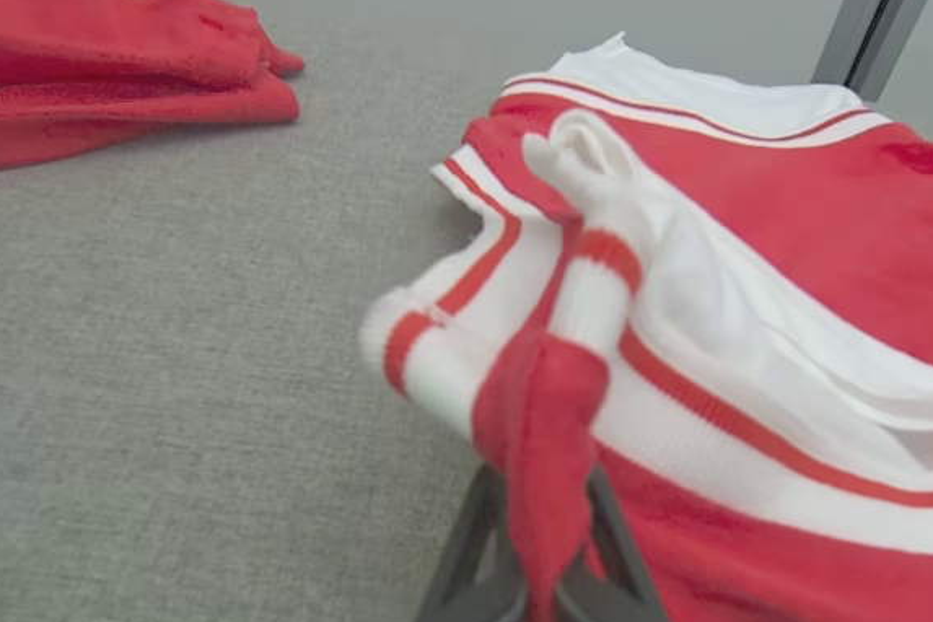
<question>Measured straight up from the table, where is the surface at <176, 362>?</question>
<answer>0 millimeters</answer>
